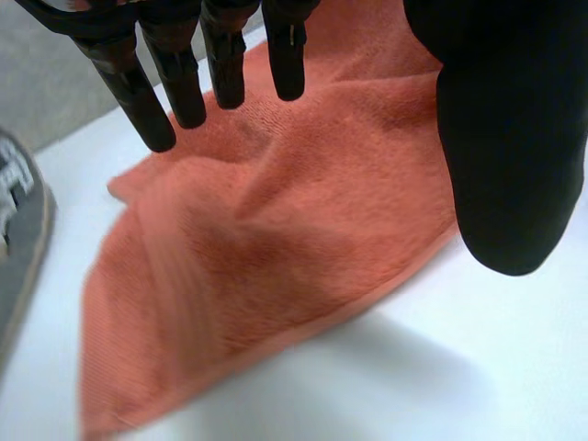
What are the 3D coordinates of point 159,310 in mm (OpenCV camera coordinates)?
(-76, 49, 201)

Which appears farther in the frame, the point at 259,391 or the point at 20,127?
the point at 20,127

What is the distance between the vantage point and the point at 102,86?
0.594 metres

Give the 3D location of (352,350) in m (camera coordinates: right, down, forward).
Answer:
(0.027, 0.059, 0.167)

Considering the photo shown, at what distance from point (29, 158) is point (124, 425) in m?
0.318

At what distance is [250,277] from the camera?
0.201 metres

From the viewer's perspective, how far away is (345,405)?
151 mm

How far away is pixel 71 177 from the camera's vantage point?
0.405m

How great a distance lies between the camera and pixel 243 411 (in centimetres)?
15.9

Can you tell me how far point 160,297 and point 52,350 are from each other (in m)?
0.085

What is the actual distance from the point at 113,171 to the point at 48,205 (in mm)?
74

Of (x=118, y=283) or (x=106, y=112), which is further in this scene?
(x=106, y=112)

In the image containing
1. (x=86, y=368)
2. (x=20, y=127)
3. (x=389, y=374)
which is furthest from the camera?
(x=20, y=127)

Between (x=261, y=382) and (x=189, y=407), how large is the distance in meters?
0.035

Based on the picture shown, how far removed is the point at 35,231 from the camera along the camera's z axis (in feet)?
1.006

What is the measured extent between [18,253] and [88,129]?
0.338 meters

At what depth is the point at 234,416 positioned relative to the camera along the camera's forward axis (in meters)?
0.158

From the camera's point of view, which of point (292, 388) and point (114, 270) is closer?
point (292, 388)

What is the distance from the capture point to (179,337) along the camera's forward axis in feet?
0.617

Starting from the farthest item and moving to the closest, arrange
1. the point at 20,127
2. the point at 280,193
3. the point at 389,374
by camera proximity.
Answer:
the point at 20,127
the point at 280,193
the point at 389,374

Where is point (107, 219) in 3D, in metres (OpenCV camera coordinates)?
(-0.165, -0.004, 0.318)

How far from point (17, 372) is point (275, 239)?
17.5 centimetres

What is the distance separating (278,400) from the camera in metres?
0.159
